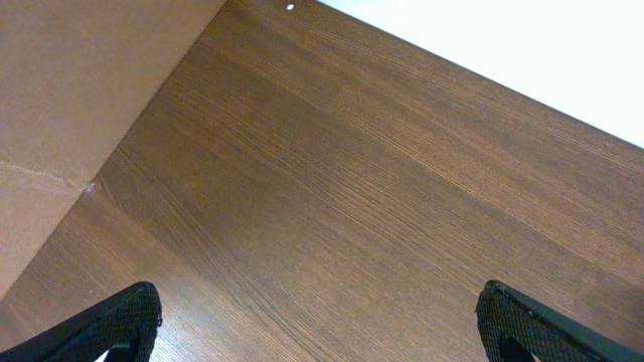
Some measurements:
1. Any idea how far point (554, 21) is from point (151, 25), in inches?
19.3 in.
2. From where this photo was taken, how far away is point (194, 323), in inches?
16.5 in.
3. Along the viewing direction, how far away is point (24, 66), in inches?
13.8 in.
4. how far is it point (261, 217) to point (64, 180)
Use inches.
11.3 in.
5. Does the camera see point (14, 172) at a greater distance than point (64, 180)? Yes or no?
No.
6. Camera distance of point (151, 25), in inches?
17.8 in.
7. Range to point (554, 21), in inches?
12.3 in.
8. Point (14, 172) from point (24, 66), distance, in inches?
5.3 in.
